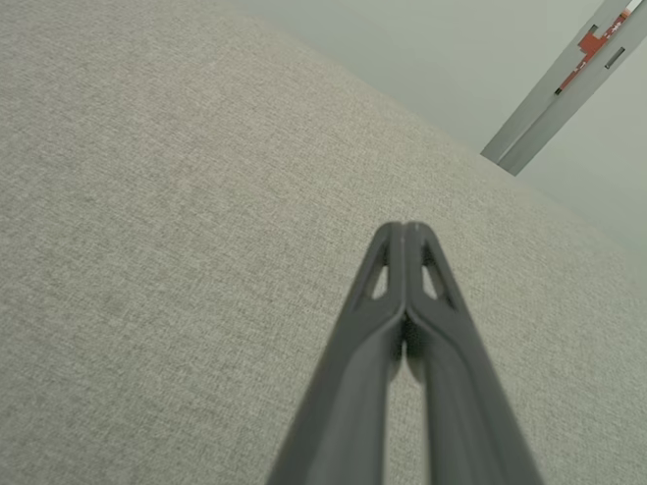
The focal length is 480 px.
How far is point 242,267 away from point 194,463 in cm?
8.5

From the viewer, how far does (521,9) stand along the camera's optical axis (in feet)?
2.038

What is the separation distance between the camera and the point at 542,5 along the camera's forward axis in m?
0.610

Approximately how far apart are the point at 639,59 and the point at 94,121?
0.704 m

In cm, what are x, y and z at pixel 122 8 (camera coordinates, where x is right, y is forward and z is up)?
(-14.2, 34.9, 16.8)

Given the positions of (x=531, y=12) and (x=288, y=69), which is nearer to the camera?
(x=288, y=69)

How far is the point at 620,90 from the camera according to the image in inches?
25.43

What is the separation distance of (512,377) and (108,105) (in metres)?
0.264

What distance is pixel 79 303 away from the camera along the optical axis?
0.192 meters

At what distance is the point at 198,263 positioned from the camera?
8.75 inches

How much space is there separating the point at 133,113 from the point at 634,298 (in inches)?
16.01

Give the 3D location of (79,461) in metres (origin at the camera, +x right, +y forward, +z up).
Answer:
(-0.075, 0.163, -0.068)

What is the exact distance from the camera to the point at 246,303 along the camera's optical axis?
0.218m

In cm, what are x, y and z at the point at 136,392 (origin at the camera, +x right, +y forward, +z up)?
(-6.4, 18.1, -5.2)

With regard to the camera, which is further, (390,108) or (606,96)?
(606,96)

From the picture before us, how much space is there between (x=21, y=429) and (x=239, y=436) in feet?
0.223

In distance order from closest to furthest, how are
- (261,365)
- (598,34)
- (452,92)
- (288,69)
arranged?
1. (261,365)
2. (288,69)
3. (598,34)
4. (452,92)

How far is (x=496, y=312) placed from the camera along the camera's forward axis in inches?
11.10

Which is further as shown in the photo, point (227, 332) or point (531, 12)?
point (531, 12)

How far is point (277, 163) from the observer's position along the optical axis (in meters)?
0.290

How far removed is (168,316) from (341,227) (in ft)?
0.358

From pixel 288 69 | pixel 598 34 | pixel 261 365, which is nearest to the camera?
pixel 261 365

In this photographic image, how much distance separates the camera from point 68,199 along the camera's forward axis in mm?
219
